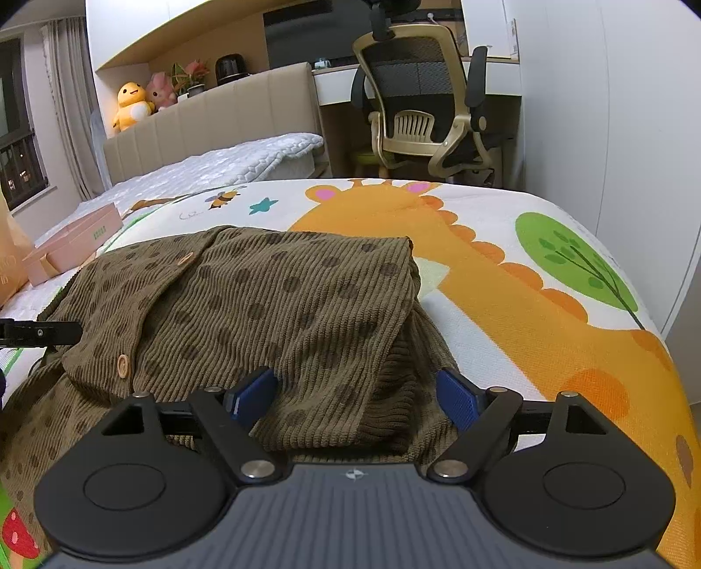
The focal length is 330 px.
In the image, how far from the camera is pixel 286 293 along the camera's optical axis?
149mm

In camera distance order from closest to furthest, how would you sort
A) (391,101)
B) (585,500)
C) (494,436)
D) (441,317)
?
1. (585,500)
2. (494,436)
3. (441,317)
4. (391,101)

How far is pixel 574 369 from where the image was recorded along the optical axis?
0.138 metres

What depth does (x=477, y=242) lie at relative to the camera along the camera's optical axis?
0.819ft

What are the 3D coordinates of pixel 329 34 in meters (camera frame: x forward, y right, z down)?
(1.214, -0.126, -1.299)

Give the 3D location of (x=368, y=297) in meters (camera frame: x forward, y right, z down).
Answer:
(0.143, 0.006, -0.001)

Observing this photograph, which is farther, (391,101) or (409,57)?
(391,101)

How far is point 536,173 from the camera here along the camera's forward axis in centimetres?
105.5

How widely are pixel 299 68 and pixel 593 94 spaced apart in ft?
3.527

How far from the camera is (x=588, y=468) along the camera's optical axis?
4.8 centimetres

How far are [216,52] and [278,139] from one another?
1109 mm

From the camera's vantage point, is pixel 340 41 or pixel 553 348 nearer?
pixel 553 348

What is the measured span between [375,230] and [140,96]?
2.101 metres

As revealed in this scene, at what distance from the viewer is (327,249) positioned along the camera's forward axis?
0.166m

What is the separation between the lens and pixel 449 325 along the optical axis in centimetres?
18.3

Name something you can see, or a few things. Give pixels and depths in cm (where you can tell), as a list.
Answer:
- office chair (421, 110): 102.7 cm
- mat (526, 272): 20.7 cm
- cardigan (285, 298): 14.7 cm
- pink box (70, 245)

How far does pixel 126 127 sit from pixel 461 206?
6.798ft

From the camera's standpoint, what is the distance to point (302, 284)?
0.151m
